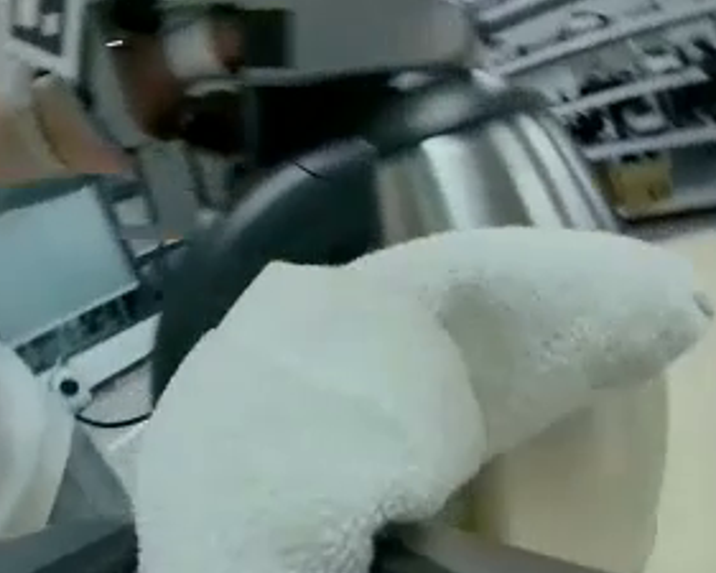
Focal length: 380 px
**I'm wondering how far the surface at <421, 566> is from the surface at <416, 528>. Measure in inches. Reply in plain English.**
It comes to 0.5 inches.

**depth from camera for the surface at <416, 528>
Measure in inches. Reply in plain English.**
About 3.1 inches.

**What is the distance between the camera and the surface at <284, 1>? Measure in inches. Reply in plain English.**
4.1 inches from the camera.

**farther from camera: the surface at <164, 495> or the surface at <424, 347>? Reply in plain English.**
It's the surface at <424, 347>.

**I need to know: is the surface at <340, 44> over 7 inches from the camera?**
no

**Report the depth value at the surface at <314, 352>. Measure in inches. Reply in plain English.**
Estimated at 3.3 inches.

